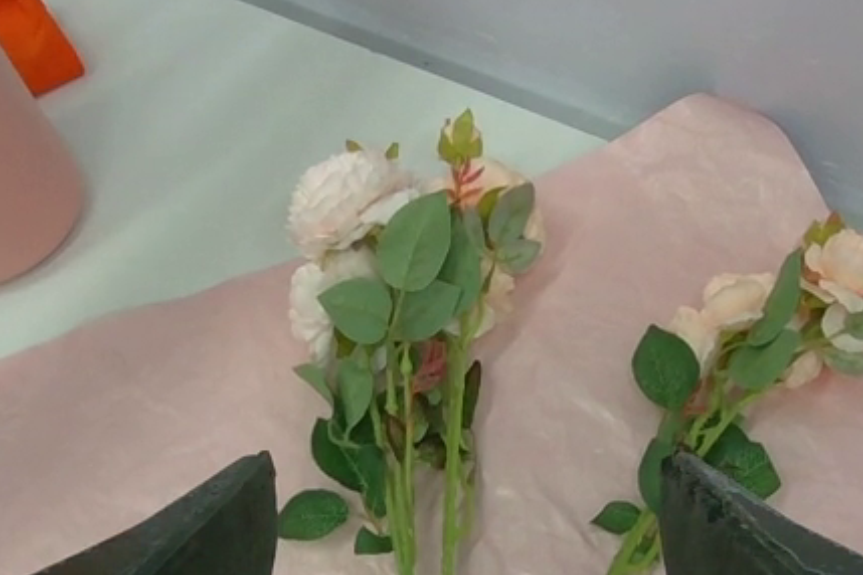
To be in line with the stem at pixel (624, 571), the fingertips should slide 7.3 centimeters right.
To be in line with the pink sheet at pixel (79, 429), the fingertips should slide 21.4 centimeters left.
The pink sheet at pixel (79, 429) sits 47.3 centimeters from the camera.
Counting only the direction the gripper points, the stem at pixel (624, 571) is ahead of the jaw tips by 10.5 centimeters.
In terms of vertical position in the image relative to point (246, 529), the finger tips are further up.
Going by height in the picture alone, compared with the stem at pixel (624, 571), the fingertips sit higher.
